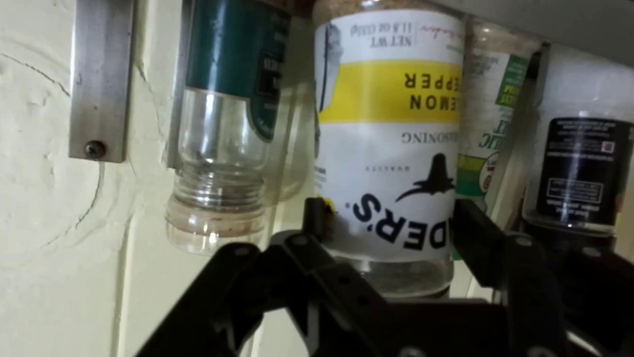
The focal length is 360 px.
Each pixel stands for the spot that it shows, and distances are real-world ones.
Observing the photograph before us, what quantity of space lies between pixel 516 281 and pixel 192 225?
13.1cm

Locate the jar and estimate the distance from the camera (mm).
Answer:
[391,99], 135 mm

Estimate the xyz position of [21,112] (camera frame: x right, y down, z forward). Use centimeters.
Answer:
(-14.1, -3.2, 17.3)

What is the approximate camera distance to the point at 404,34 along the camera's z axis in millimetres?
132

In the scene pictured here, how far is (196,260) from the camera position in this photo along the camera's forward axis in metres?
0.214

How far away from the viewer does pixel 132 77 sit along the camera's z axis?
7.15 inches

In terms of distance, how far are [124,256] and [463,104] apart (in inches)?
7.91

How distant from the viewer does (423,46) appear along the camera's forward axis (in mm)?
133

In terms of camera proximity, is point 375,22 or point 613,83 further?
point 613,83

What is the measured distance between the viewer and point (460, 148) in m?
0.191

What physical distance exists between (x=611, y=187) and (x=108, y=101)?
250mm

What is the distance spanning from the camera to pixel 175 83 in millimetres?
188

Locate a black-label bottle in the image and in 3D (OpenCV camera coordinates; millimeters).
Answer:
(584,174), at (131, -3, 179)

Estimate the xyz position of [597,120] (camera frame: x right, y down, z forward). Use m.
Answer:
(0.136, -0.029, 0.177)

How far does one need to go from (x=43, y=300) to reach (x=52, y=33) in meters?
0.140

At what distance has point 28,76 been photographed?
17.0cm

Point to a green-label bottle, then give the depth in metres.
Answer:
(225,74), 0.154 metres

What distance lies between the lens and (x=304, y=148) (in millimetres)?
215

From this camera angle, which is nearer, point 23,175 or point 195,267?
point 23,175
